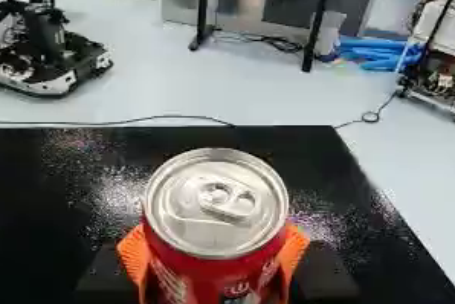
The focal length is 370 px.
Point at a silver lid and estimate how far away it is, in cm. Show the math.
Location: (216, 205)
Opposite edges: (145, 203), (287, 203)
Apparent span = 287 - 145 = 142 px
Real span: about 5.4 cm
Distance = focal length * real span / apparent span = 370 * 5.4 / 142 = 14.1 cm
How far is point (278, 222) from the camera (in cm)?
13.6
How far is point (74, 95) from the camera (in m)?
2.16
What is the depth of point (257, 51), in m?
3.07
